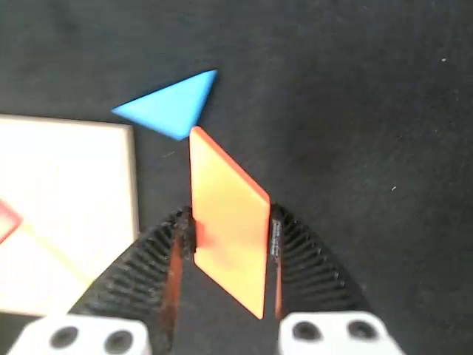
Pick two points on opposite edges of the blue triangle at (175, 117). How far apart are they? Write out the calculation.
Actual size ~ 2.5 cm
Opposite edges: (163, 88), (184, 138)
Size in pixels = sqrt((184 - 163)**2 + (138 - 88)**2) = 54 px
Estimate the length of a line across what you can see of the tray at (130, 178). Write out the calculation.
Actual size ~ 6.9 cm
Opposite edges: (15, 215), (137, 215)
Size in pixels = 137 - 15 = 122 px
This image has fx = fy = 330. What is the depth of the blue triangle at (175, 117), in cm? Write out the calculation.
Distance = focal length * actual size / size in pixels = 330 * 2.5 / 54 = 15.3 cm
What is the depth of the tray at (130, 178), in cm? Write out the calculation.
Distance = focal length * actual size / size in pixels = 330 * 6.9 / 122 = 18.7 cm
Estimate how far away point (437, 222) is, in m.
0.178
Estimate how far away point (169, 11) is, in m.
0.146
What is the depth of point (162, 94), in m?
0.152
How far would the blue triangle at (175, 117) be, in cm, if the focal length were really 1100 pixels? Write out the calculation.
Distance = focal length * actual size / size in pixels = 1100 * 2.5 / 54 = 50.9 cm
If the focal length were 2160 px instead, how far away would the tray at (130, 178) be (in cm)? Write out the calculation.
Distance = focal length * actual size / size in pixels = 2160 * 6.9 / 122 = 122.2 cm
